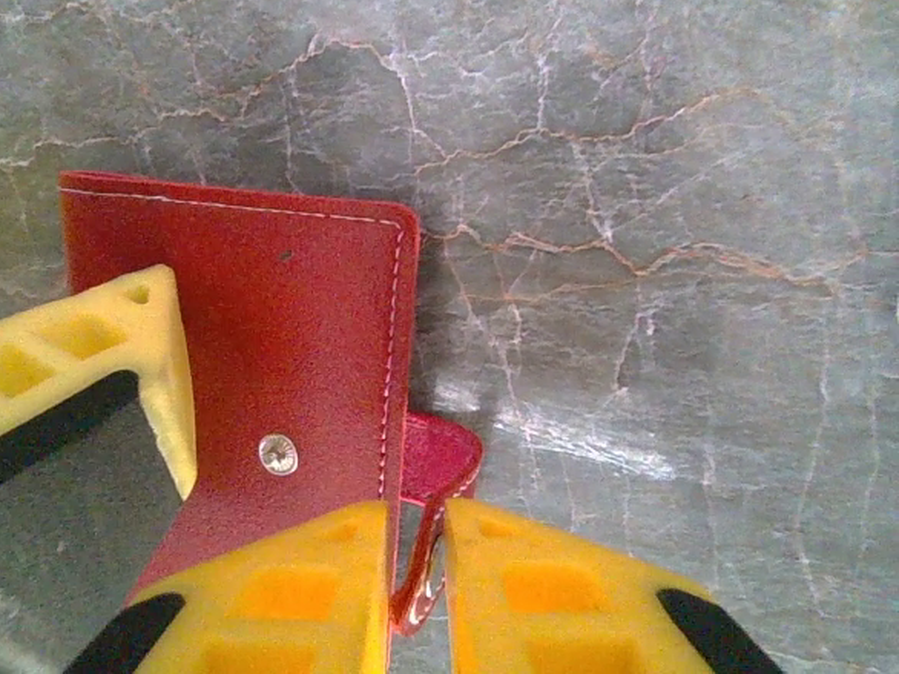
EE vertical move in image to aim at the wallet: Up.
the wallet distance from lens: 0.114 metres.
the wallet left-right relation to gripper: Left.
